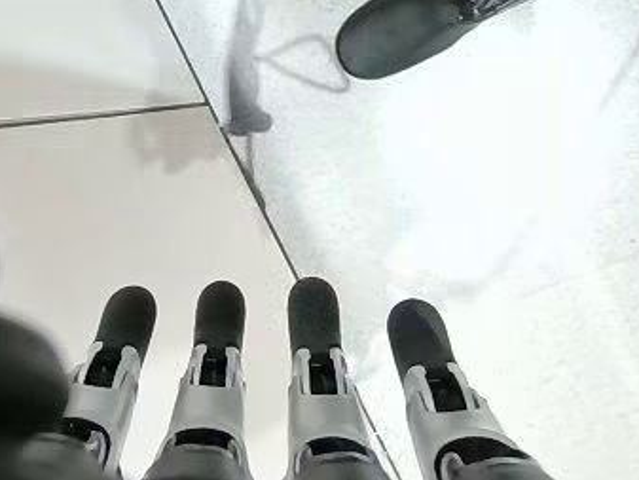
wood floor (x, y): Can't see any wood floor.
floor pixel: x=569, y=224
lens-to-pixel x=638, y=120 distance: 21.5 inches.
